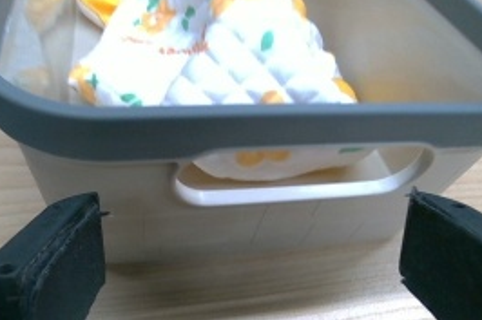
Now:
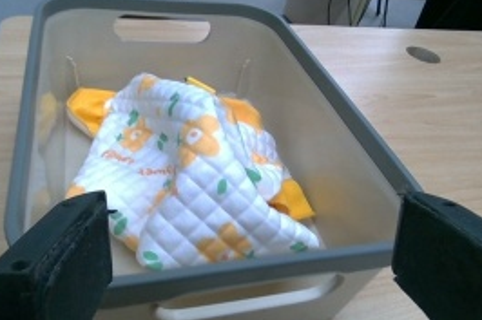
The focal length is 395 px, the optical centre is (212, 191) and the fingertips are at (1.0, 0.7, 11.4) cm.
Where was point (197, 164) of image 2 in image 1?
[235, 10]
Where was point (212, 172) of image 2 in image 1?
[255, 20]
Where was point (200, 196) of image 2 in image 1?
[238, 52]
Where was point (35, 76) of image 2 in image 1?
out of view
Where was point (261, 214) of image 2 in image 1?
[319, 81]
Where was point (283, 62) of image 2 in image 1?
out of view
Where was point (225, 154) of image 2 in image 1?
out of view
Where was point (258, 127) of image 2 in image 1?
[304, 16]
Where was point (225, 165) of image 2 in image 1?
[273, 11]
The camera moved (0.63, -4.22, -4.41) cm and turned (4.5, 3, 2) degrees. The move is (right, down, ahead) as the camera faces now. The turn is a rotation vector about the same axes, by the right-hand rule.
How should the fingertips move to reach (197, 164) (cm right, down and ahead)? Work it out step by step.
In image 1: (235, 10)
Lens distortion: small
Corrected for the turn = (235, 10) rotated by (-4.5, -3, -2) degrees = (208, 46)
Parallax in y = 46 − 164 = -118 px
Pixels from centre = 46 − 191 = -145 px
Depth = (focal length × move down − pixels from centre × move ahead) / parallax = (395 × (-4.22) − (-145) × (-4.41)) / (-118) = (-1666.9 − 639.45) / (-118) = -2306.35 / (-118) = 19.5 cm
Right of the camera = (x − centre x) × depth / focal length = (197 − 212) × 19.5 / 395 = -0.7 cm
Down from the camera = (y − centre y) × depth / focal length = (164 − 191) × 19.5 / 395 = -1.3 cm
Offset = (right, down, depth) − fingertips = (-0.7, -1.3, 19.5) − (1.0, 0.7, 11.4) = (-1.7, -2.0, 8.1) cm
Is that point where the fingertips would close? no
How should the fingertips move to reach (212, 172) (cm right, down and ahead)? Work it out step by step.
In image 1: (255, 20)
Lens distortion: small
Corrected for the turn = (255, 20) rotated by (-4.5, -3, -2) degrees = (228, 55)
Parallax in y = 55 − 172 = -117 px
Pixels from centre = 55 − 191 = -136 px
Depth = (focal length × move down − pixels from centre × move ahead) / parallax = (395 × (-4.22) − (-136) × (-4.41)) / (-117) = (-1666.9 − 599.76) / (-117) = -2266.66 / (-117) = 19.4 cm
Right of the camera = (x − centre x) × depth / focal length = (212 − 212) × 19.4 / 395 = 0.0 cm
Down from the camera = (y − centre y) × depth / focal length = (172 − 191) × 19.4 / 395 = -0.9 cm
Offset = (right, down, depth) − fingertips = (0.0, -0.9, 19.4) − (1.0, 0.7, 11.4) = (-1.0, -1.6, 8.0) cm
Is that point where the fingertips would close? no
